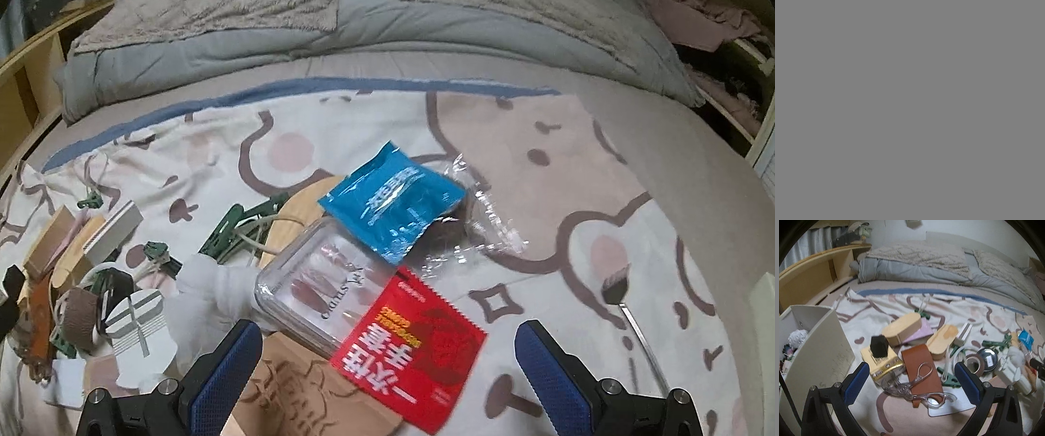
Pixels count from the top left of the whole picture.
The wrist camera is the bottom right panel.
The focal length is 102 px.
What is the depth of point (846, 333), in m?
0.228
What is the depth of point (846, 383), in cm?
6.6
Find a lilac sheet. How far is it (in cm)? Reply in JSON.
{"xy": [920, 331], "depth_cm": 20.7}
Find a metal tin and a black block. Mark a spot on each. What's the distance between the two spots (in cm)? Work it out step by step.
Metal tin: pixel (987, 358), depth ≈ 14.1 cm
Black block: pixel (878, 347), depth ≈ 15.3 cm
Difference across the image ≈ 18.9 cm
Depth difference = 15.3 - 14.1 = 1.2 cm
Straight-line distance = √(difference across the image² + depth difference²) = √(18.9² + 1.2²) = 18.9 cm
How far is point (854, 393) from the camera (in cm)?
6.8
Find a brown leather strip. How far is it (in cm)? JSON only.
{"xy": [921, 369], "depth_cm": 14.6}
